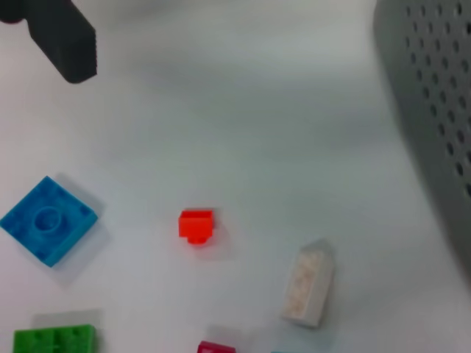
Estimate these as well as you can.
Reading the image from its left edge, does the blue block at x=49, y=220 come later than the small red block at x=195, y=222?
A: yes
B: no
B

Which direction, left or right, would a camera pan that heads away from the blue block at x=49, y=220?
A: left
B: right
B

